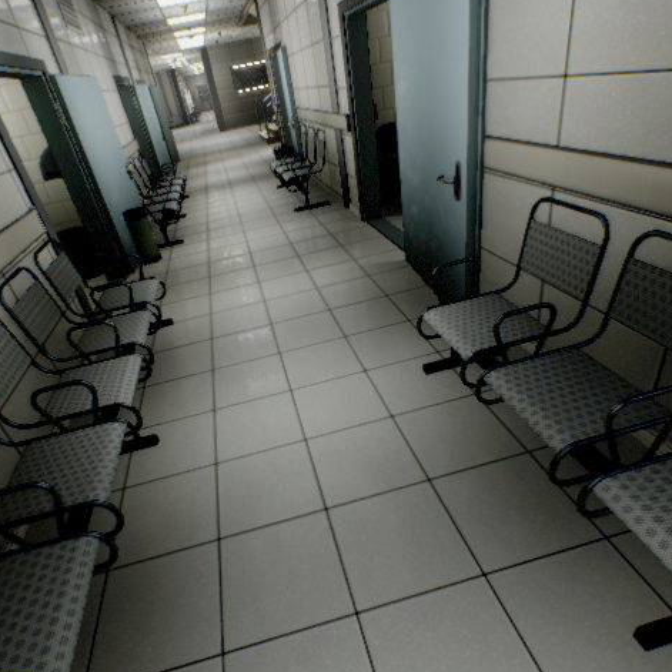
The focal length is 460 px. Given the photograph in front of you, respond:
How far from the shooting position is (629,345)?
2.14 meters

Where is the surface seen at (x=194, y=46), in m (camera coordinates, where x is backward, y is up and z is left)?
(-19.07, 11.60, 5.77)

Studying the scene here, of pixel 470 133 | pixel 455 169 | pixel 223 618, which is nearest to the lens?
pixel 223 618

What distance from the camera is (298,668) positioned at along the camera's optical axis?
147cm

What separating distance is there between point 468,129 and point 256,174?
329 inches

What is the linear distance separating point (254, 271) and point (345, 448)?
118 inches

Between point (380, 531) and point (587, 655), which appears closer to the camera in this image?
point (587, 655)

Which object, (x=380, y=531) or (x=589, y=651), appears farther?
(x=380, y=531)

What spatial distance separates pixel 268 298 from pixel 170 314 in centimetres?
95

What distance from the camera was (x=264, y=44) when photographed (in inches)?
410

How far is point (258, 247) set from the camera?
563 cm

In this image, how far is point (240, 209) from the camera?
7.60 m

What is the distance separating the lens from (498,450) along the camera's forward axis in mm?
2229

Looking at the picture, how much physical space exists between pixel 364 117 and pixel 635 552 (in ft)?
16.0

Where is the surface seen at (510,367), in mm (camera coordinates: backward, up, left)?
(-2023, -145, -748)

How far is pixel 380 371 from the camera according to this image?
2.95m

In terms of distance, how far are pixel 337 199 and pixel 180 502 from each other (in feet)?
18.7

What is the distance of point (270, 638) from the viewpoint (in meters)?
1.56

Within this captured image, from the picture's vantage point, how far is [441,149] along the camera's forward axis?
305cm

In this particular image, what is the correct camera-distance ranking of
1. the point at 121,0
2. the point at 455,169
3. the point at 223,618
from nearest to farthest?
1. the point at 223,618
2. the point at 455,169
3. the point at 121,0

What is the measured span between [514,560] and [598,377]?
80cm

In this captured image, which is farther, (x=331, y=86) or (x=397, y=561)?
(x=331, y=86)

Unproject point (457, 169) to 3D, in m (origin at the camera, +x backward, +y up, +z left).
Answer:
(-2.83, 0.97, -0.70)
